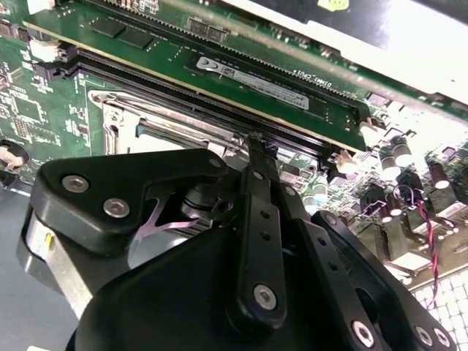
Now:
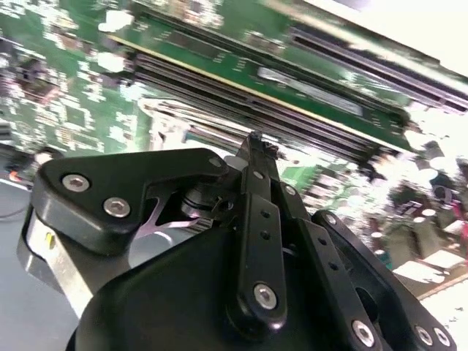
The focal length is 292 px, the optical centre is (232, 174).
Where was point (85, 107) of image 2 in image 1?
[35, 98]
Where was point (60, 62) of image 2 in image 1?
[2, 51]
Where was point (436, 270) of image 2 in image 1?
[404, 273]
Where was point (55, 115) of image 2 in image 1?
[7, 107]
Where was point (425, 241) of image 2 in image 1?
[394, 242]
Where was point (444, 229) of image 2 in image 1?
[414, 230]
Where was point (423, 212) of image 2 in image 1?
[391, 212]
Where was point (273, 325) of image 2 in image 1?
on the gripper
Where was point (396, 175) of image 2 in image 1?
[361, 172]
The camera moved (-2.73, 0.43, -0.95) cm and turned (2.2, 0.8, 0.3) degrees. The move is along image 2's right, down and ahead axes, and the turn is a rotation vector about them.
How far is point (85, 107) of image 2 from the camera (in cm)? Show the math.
Same point in image 1: (35, 98)
Lens distortion: small
Corrected for the turn = (35, 98) rotated by (-2.2, -0.8, -0.3) degrees = (30, 110)
Parallax in x = 30 - 85 = -55 px
Pixels from centre = 30 - 232 = -202 px
Depth = (focal length * move right - pixels from centre * move ahead) / parallax = (292 * (-2.73) - (-202) * (-0.95)) / (-55) = (-797.16 - 191.9) / (-55) = -989.06 / (-55) = 18.0 cm
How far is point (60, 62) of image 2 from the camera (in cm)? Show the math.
Same point in image 1: (2, 51)
Lens distortion: small
Corrected for the turn = (2, 51) rotated by (-2.2, -0.8, -0.3) degrees = (-2, 64)
Parallax in x = -2 - 60 = -62 px
Pixels from centre = -2 - 232 = -234 px
Depth = (focal length * move right - pixels from centre * move ahead) / parallax = (292 * (-2.73) - (-234) * (-0.95)) / (-62) = (-797.16 - 222.3) / (-62) = -1019.46 / (-62) = 16.4 cm
